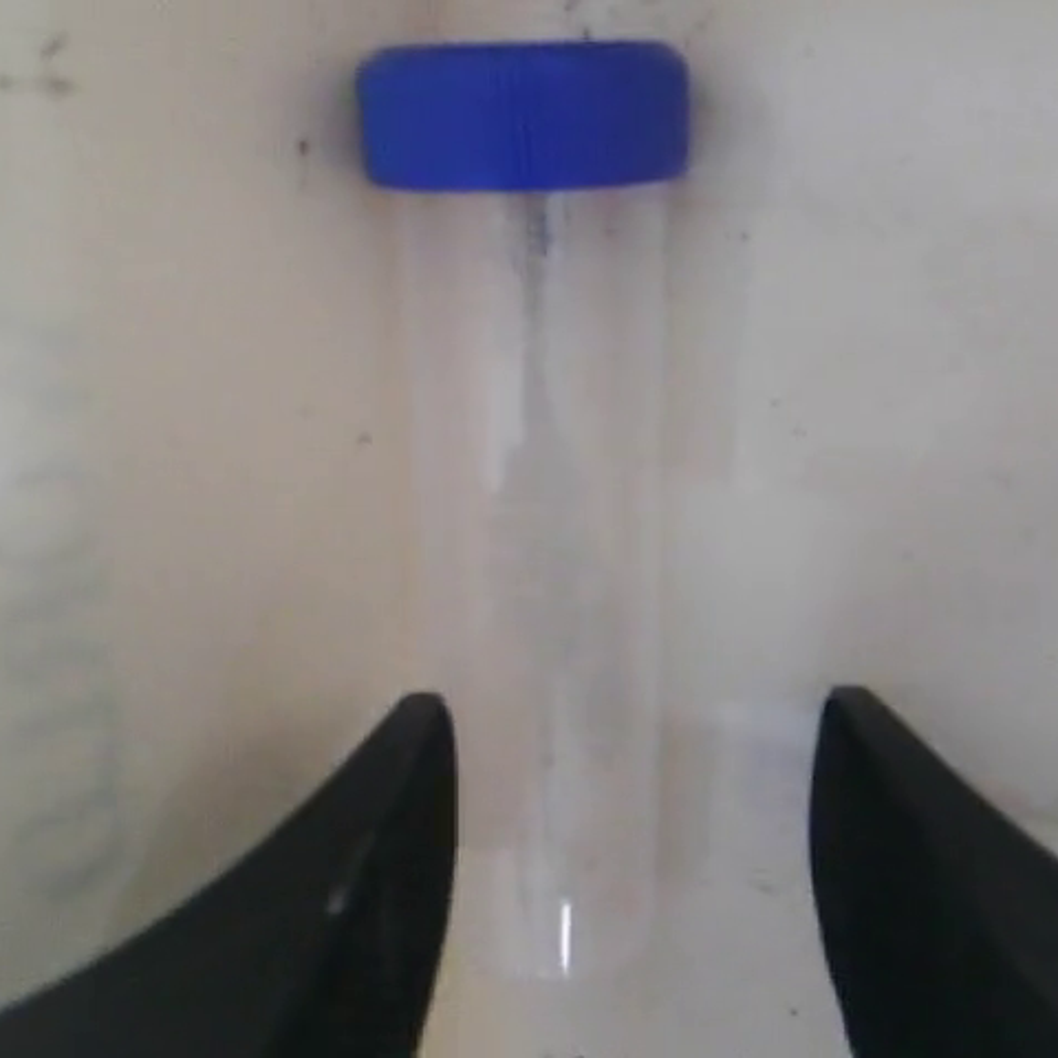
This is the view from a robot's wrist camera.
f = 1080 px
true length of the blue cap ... 0.034 m
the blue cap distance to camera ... 0.104 m
